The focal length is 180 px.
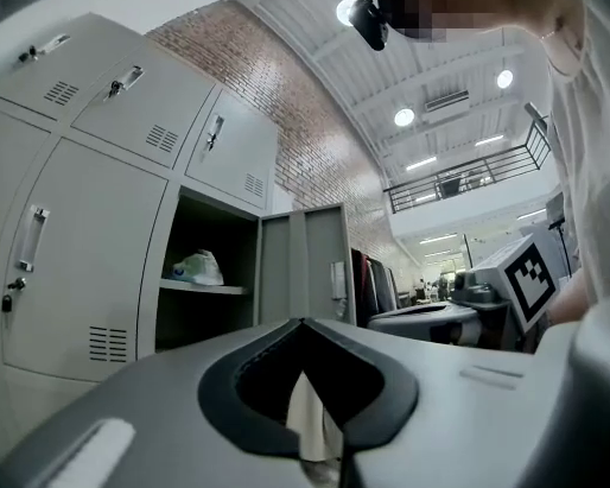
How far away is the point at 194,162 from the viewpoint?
0.382m

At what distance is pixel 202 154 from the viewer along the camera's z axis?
1.322ft

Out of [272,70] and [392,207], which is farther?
[392,207]

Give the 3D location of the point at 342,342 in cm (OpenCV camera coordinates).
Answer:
(1.8, 4.6, 7.7)

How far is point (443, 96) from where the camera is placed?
3.150m

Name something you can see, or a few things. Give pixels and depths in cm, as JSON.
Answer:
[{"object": "bag", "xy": [197, 270], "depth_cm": 40.5}]

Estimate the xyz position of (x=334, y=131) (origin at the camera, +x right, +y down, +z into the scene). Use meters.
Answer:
(0.504, -1.899, 2.690)

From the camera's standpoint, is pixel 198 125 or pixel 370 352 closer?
pixel 370 352

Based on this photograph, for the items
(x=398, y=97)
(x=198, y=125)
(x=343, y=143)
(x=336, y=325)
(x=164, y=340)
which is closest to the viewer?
(x=336, y=325)

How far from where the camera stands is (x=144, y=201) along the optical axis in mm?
278

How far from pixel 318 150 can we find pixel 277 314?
6.826 ft

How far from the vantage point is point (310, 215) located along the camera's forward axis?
496 mm

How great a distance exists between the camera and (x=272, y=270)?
0.483 metres

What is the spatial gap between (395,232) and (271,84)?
13.669 ft

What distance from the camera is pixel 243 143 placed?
0.531m

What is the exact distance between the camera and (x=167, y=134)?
32.6cm

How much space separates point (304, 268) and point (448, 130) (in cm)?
614.7

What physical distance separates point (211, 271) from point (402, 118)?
5.192m
